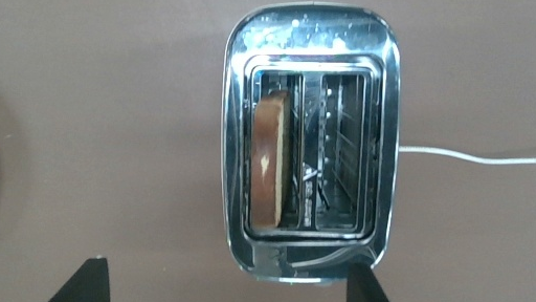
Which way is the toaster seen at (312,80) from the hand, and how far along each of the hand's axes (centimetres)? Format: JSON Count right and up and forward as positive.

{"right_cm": 5.8, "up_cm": 7.5, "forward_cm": 18.9}

